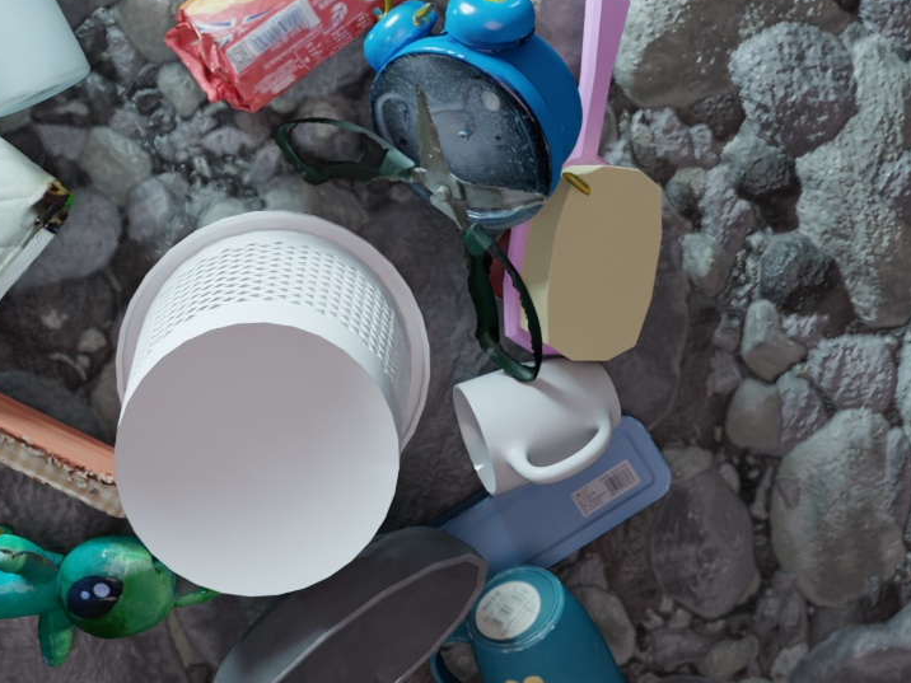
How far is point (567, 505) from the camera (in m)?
0.743
